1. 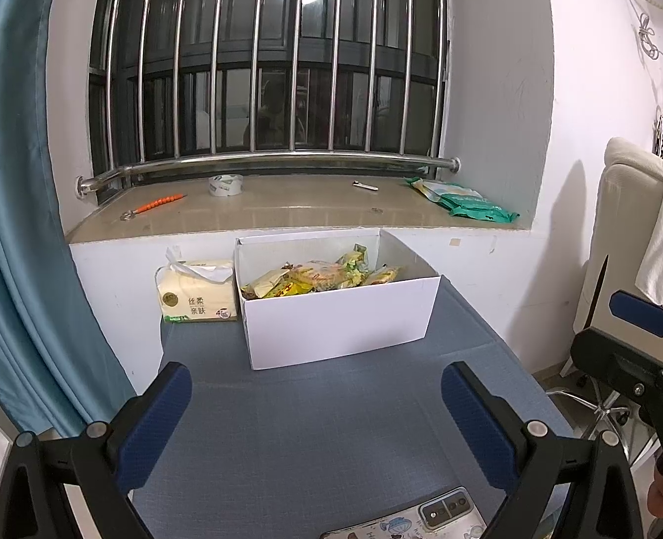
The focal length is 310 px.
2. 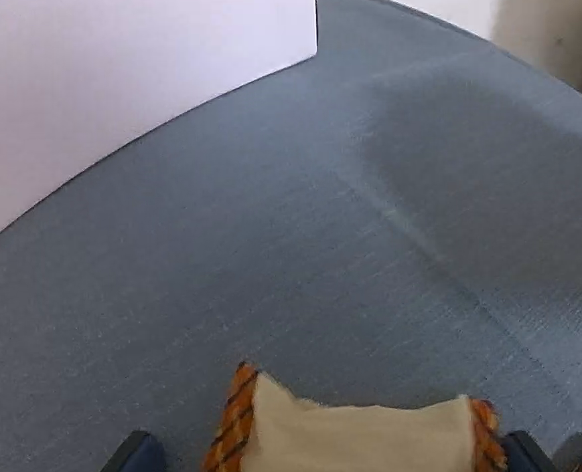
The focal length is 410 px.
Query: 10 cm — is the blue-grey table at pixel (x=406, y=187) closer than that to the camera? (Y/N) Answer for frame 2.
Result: N
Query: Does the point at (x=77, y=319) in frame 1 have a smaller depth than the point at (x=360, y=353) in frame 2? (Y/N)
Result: N
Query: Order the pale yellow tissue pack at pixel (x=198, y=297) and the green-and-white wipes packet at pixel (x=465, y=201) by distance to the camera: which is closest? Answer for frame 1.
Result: pale yellow tissue pack
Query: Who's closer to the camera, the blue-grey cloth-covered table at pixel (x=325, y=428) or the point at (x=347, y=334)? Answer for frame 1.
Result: blue-grey cloth-covered table at pixel (x=325, y=428)
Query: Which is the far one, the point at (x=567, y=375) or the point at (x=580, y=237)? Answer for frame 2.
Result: point at (x=580, y=237)
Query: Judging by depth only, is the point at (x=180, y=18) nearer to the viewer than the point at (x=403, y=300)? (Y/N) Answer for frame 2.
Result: N
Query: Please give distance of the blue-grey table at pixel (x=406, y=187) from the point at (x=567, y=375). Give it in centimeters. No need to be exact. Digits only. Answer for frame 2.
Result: 10
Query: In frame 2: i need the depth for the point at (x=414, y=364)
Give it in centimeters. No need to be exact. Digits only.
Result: 12
